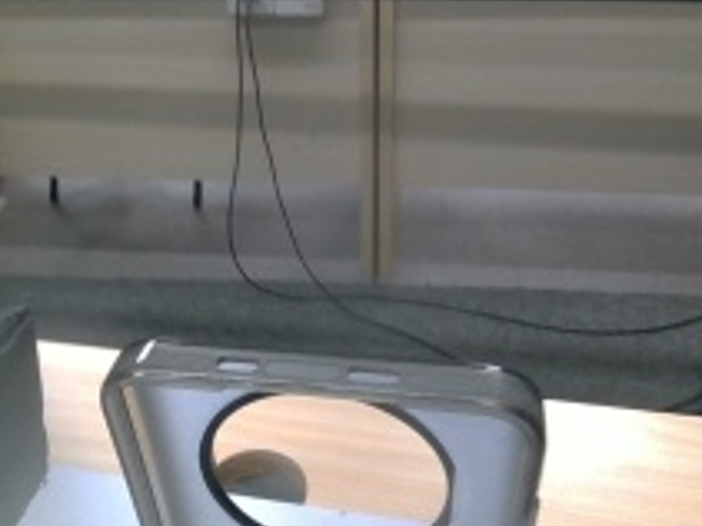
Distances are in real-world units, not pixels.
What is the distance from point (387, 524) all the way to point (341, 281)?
4.564 feet

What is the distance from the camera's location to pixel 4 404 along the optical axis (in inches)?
3.13

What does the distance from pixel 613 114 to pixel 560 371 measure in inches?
19.41

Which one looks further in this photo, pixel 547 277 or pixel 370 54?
pixel 547 277

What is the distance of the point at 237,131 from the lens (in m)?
1.43

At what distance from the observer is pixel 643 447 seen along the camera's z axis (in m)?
0.36

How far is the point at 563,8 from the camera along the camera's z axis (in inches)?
49.03

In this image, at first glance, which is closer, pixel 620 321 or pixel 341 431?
pixel 341 431

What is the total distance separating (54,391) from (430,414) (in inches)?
12.65

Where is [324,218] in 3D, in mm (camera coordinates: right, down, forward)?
(-72, -116, 1892)

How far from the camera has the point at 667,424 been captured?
0.37m

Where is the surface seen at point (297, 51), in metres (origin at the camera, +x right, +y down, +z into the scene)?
(-0.099, -0.386, 1.332)

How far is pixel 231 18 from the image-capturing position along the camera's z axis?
130.3 centimetres

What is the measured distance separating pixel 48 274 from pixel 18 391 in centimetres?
178.5

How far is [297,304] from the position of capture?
1610mm

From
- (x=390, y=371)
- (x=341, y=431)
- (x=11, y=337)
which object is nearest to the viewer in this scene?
(x=11, y=337)

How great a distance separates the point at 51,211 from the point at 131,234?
0.939 ft

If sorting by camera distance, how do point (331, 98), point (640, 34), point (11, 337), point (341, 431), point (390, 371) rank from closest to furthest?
point (11, 337) < point (390, 371) < point (341, 431) < point (640, 34) < point (331, 98)

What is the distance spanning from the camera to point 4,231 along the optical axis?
1886mm

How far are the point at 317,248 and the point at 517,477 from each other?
5.450 feet

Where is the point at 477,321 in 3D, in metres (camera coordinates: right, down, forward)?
(0.267, 0.125, 1.558)

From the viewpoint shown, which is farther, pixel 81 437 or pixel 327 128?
pixel 327 128

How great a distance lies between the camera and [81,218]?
193.8 centimetres
